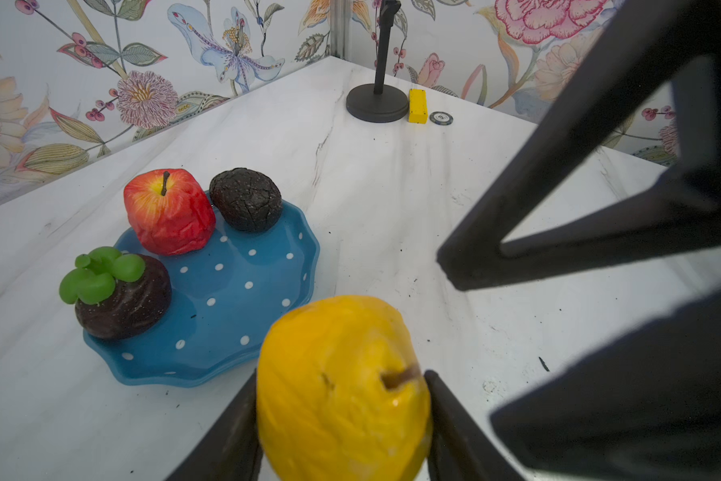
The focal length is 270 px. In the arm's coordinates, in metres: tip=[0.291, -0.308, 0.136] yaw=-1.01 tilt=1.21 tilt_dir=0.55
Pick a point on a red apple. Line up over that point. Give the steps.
Red apple: at (168, 212)
Going straight down, the gripper lands at: (346, 386)
Error right in the image: about -0.144 m
Error up in the image: about 0.135 m
Image right, in the arm's axes = (cos(yaw), sin(yaw)) = (cos(-1.01), sin(-1.01)) = (0.532, -0.847)
Image up, in the arm's axes = (-sin(yaw), cos(yaw)) = (0.847, 0.532)
Move = error right * image right + error up * image up = -0.144 * (0.532, -0.847) + 0.135 * (0.847, 0.532) = (0.038, 0.194) m
Goal = tip + move = (0.291, -0.308) + (0.038, 0.194) = (0.329, -0.114) m
Distance to move = sqrt(0.038^2 + 0.194^2) = 0.198 m
Lined up before the move (within 0.02 m)? 0.198 >= 0.02, so no
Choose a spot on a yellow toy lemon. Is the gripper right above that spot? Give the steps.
Yellow toy lemon: at (341, 386)
Going straight down, the gripper lands at: (346, 386)
Error right in the image: about -0.002 m
Error up in the image: about -0.008 m
Image right, in the arm's axes = (cos(yaw), sin(yaw)) = (cos(-1.01), sin(-1.01)) = (0.532, -0.847)
Image up, in the arm's axes = (-sin(yaw), cos(yaw)) = (0.847, 0.532)
Move = error right * image right + error up * image up = -0.002 * (0.532, -0.847) + (-0.008) * (0.847, 0.532) = (-0.008, -0.003) m
Goal = tip + move = (0.291, -0.308) + (-0.008, -0.003) = (0.283, -0.311) m
Distance to move = sqrt((-0.008)^2 + (-0.003)^2) = 0.009 m
Lined up (within 0.02 m)? 0.009 < 0.02, so yes
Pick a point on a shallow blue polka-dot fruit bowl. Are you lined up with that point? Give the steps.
Shallow blue polka-dot fruit bowl: at (230, 291)
Going straight down, the gripper lands at: (346, 386)
Error right in the image: about -0.101 m
Error up in the image: about 0.101 m
Image right, in the arm's axes = (cos(yaw), sin(yaw)) = (cos(-1.01), sin(-1.01)) = (0.532, -0.847)
Image up, in the arm's axes = (-sin(yaw), cos(yaw)) = (0.847, 0.532)
Move = error right * image right + error up * image up = -0.101 * (0.532, -0.847) + 0.101 * (0.847, 0.532) = (0.032, 0.139) m
Goal = tip + move = (0.291, -0.308) + (0.032, 0.139) = (0.323, -0.169) m
Distance to move = sqrt(0.032^2 + 0.139^2) = 0.143 m
Lined up (within 0.02 m)? 0.143 >= 0.02, so no
